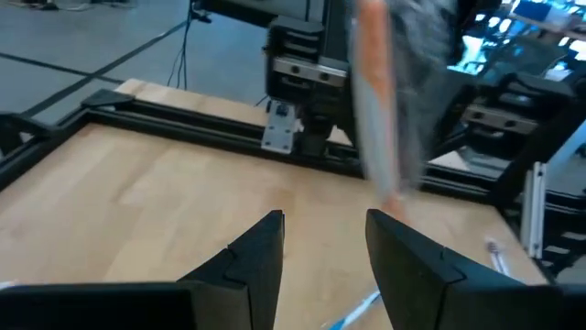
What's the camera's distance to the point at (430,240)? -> roughly 0.080 metres
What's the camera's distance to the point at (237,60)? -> roughly 3.005 metres
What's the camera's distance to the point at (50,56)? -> roughly 2.351 metres
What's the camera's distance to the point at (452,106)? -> roughly 0.171 metres
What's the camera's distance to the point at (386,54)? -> roughly 0.159 metres
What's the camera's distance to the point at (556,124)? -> roughly 0.438 metres
